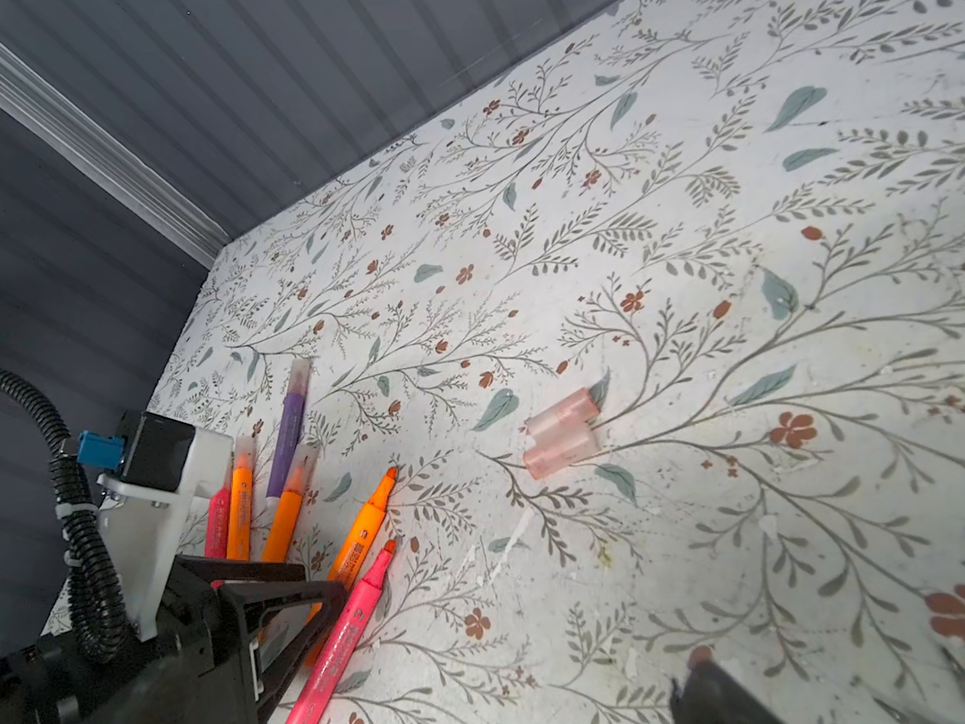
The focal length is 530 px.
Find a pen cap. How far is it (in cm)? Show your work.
Position in the image: (569, 445)
Endpoints: (526, 465), (592, 432)
Size in pixels = √((592 − 526)² + (465 − 432)²) = 74 px
Actual size ≈ 3.6 cm
Distance = focal length × actual size ÷ size in pixels = 530 × 3.6 ÷ 74 = 25.8 cm
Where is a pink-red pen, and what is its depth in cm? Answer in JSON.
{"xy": [333, 658], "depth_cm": 29.0}
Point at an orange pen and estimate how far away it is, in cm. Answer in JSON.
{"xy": [302, 464], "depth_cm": 39.9}
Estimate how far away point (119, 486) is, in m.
0.227
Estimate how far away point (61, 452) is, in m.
0.232
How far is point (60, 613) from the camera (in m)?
0.565
